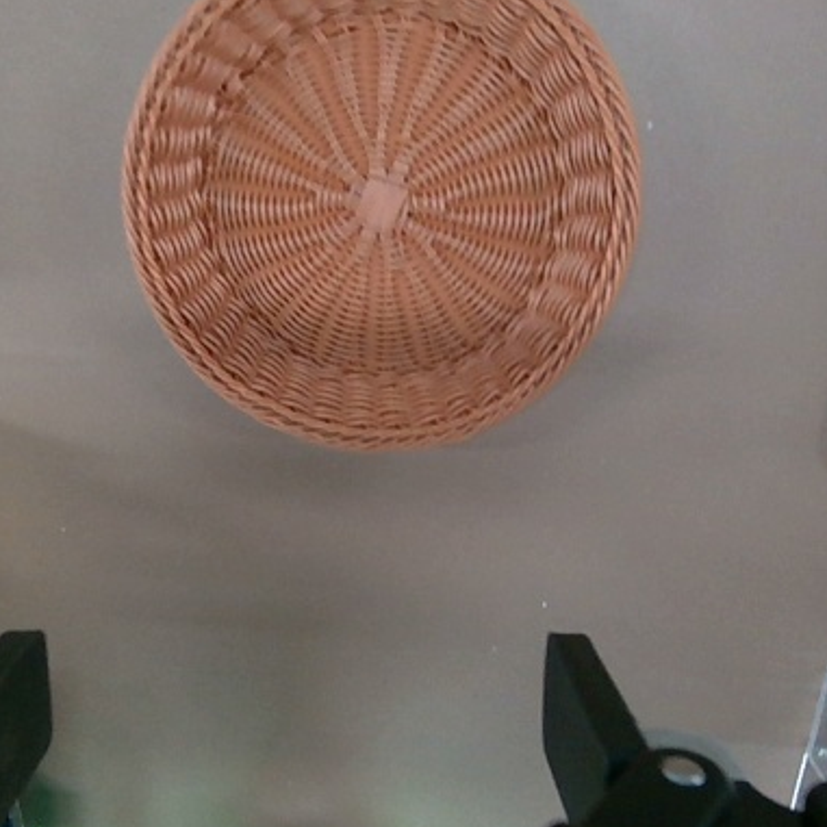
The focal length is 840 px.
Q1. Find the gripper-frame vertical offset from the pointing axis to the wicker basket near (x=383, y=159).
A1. 12.4 cm up

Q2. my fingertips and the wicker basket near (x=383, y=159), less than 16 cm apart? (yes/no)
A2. no

